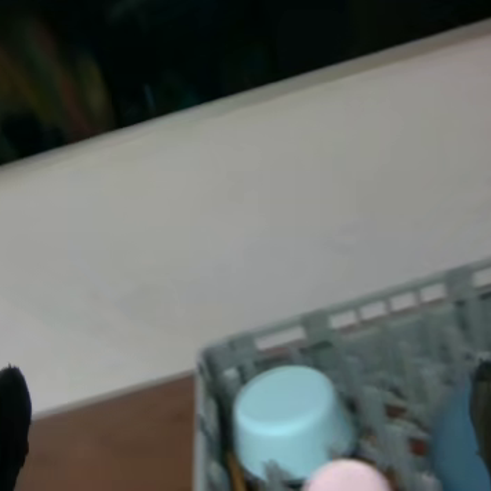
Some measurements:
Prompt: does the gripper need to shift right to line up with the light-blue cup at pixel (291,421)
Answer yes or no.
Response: yes

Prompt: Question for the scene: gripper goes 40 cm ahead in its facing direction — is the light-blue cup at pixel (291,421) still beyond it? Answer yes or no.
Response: no

